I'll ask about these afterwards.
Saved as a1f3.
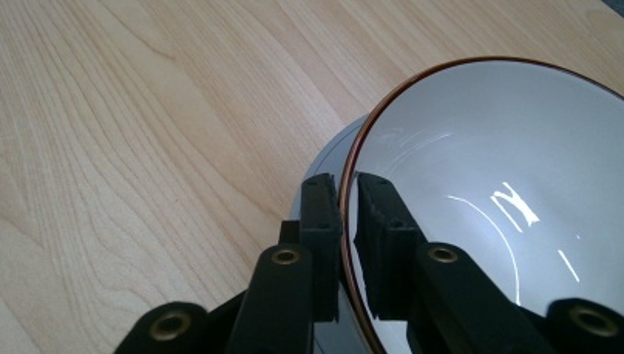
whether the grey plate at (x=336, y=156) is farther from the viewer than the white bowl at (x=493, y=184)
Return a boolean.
True
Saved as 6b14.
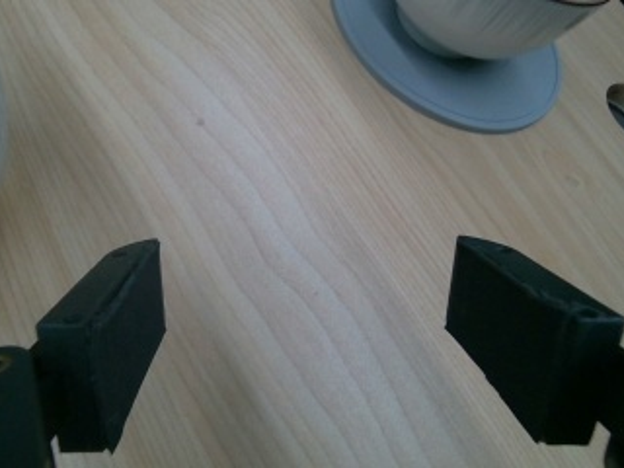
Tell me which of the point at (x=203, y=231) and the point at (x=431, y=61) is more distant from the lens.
point at (x=431, y=61)
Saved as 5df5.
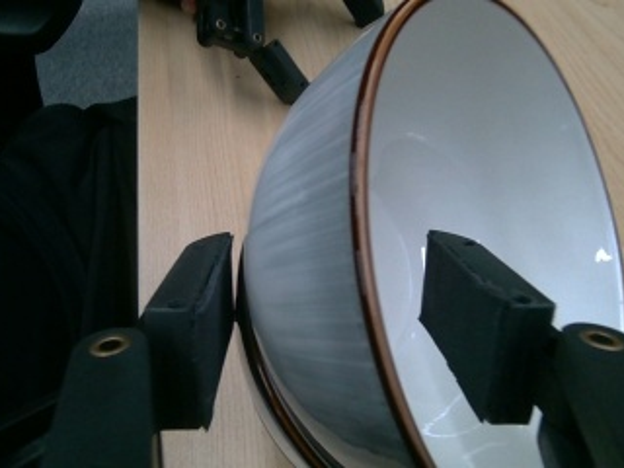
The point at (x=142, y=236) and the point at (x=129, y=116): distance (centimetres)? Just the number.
14.7
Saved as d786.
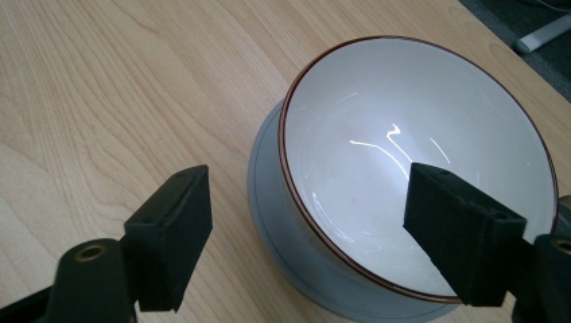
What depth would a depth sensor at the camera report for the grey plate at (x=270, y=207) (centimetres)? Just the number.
16.7
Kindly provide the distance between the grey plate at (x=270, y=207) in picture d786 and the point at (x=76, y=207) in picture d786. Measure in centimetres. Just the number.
10.4
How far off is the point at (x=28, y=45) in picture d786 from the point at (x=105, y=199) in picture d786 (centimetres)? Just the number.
12.0
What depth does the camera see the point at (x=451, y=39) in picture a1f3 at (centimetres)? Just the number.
20.1
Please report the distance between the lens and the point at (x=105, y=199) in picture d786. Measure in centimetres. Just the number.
16.0
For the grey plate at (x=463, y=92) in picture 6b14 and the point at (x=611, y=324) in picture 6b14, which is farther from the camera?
grey plate at (x=463, y=92) in picture 6b14
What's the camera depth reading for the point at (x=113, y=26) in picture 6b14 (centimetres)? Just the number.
19.1
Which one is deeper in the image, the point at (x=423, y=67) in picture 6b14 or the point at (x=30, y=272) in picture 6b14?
point at (x=423, y=67) in picture 6b14
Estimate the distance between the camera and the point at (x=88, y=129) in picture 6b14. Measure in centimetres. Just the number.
16.8
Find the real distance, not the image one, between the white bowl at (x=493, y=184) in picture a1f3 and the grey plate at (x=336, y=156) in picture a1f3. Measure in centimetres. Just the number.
7.1
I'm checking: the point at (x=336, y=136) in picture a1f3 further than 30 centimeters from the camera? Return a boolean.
False
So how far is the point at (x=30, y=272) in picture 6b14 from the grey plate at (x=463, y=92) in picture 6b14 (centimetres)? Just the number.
23.3
